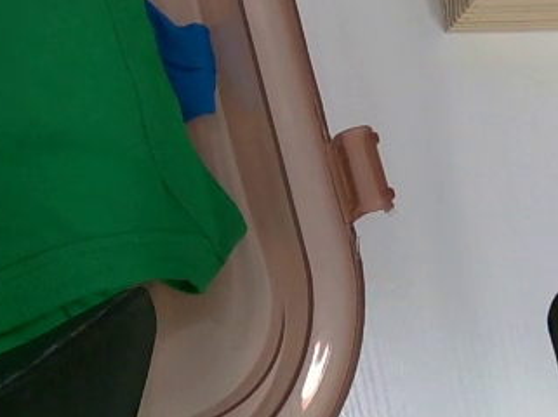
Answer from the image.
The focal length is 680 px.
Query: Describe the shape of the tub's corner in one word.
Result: Rounded
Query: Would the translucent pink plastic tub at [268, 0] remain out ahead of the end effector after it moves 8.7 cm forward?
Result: yes
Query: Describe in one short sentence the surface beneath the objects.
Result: The objects are on a pale, whitish surface with faint grain-like streaks.
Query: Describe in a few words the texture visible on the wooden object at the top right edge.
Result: Fine parallel wood-grain lines
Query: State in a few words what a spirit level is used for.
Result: Checking if surfaces are level
